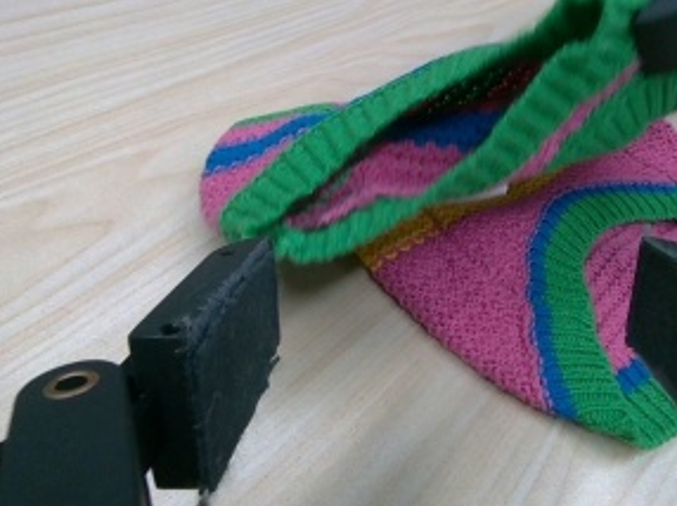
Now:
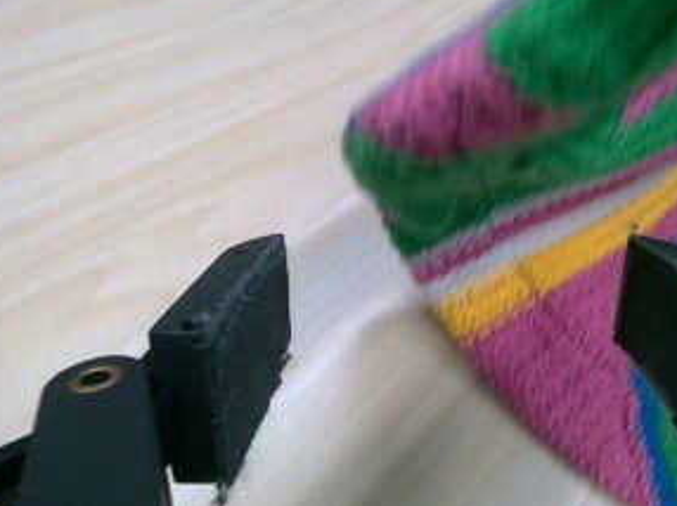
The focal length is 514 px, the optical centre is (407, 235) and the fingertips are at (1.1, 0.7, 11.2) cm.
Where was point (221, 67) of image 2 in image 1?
[172, 31]
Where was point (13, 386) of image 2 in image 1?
out of view
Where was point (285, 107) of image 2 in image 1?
[232, 68]
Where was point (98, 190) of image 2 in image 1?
[45, 134]
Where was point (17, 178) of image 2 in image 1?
out of view
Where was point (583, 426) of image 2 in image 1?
[482, 333]
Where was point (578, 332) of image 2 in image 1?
[478, 256]
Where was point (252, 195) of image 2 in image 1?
[195, 141]
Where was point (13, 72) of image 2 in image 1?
out of view
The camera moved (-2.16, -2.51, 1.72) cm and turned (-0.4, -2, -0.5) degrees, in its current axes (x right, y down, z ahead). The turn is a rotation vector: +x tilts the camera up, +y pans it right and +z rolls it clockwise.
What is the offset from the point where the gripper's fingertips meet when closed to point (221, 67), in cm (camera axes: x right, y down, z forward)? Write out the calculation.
Match in image 1: (172, 31)
Lens distortion: small
Without the rotation = (172, 31) rotated by (0.4, 2, 0.5) degrees = (195, 28)
Shift in y = 28 − 67 = -39 px
Pixels from centre = 28 − 235 = -207 px
Depth = (focal length × move down − pixels from centre × move ahead) / shift = (514 × (-2.51) − (-207) × 1.72) / (-39) = (-1290.14 − (-356.04)) / (-39) = -934.1 / (-39) = 24.0 cm
Right of the camera = (x − centre x) × depth / focal length = (221 − 407) × 24.0 / 514 = -8.7 cm
Down from the camera = (y − centre y) × depth / focal length = (67 − 235) × 24.0 / 514 = -7.8 cm
From the fingertips = (right, down, depth) − fingertips = (-8.7, -7.8, 24.0) − (1.1, 0.7, 11.2) = (-9.8, -8.5, 12.8) cm
Between the fingers? no
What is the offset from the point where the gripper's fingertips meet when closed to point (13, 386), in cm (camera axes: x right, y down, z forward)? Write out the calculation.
Match in image 1: out of view, so can't triangulate
Depth by eye ≈ 13.6 cm
Right of the camera ≈ -10.6 cm
Down from the camera ≈ 4.1 cm
From the fingertips = (right, down, depth) − fingertips = (-10.6, 4.1, 13.6) − (1.1, 0.7, 11.2) = (-11.7, 3.4, 2.4) cm
Between the fingers? no
